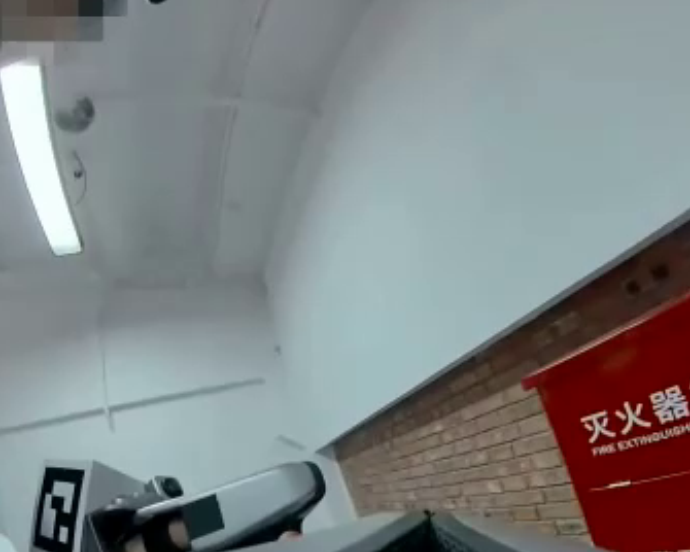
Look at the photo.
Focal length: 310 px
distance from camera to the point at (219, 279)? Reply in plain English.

The camera sees the point at (219, 279) at a depth of 3.07 m.

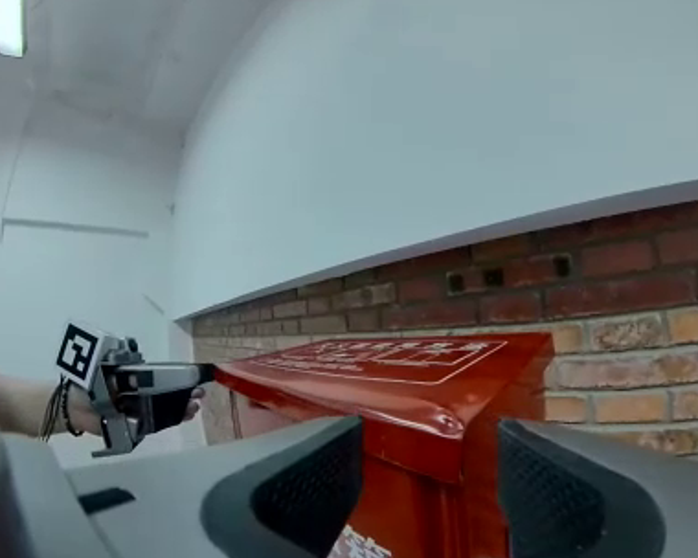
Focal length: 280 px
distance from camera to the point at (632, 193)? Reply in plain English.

The camera sees the point at (632, 193) at a depth of 0.19 m.

